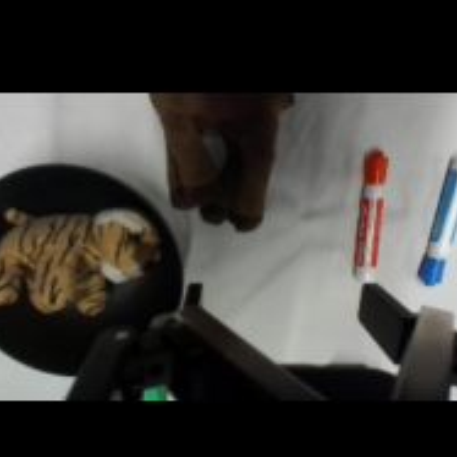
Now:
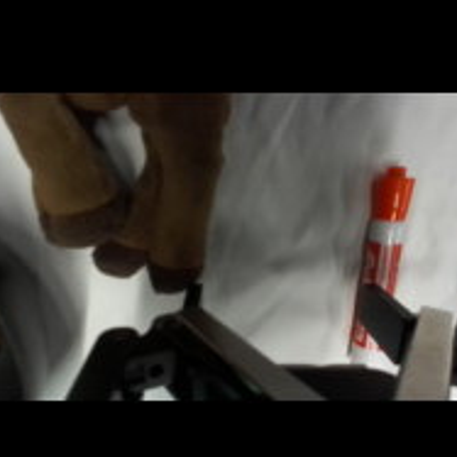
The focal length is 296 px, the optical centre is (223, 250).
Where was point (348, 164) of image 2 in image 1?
[347, 151]
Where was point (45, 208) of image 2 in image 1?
[183, 185]
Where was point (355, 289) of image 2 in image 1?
[355, 229]
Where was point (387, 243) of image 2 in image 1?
[373, 198]
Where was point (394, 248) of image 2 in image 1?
[378, 201]
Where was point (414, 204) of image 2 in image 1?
[391, 173]
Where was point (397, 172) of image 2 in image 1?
[378, 154]
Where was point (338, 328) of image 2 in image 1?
[346, 257]
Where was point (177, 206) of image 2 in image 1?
[252, 179]
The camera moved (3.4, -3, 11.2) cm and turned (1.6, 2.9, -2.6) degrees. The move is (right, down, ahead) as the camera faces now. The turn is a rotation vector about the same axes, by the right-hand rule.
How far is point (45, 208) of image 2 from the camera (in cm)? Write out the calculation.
Match in image 1: (183, 185)
Lens distortion: small
Without the rotation = (183, 185) rotated by (-1.6, -2.9, 2.6) degrees = (171, 191)
Shift in x = 171 - 45 = 126 px
Pixels from centre = 171 - 223 = -52 px
Depth = (focal length * move right - pixels from centre * move ahead) / shift = (296 * 3.4 - (-52) * 11.2) / 126 = (1006.4 - (-582.4)) / 126 = 1588.8 / 126 = 12.6 cm
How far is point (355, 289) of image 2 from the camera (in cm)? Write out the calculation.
Match in image 1: (355, 229)
Lens distortion: small
Without the rotation = (355, 229) rotated by (-1.6, -2.9, 2.6) degrees = (338, 243)
Shift in y = 243 - 289 = -46 px
Pixels from centre = 243 - 250 = -7 px
Depth = (focal length * move down - pixels from centre * move ahead) / shift = (296 * (-3) - (-7) * 11.2) / (-46) = (-888 - (-78.4)) / (-46) = -809.6 / (-46) = 17.6 cm
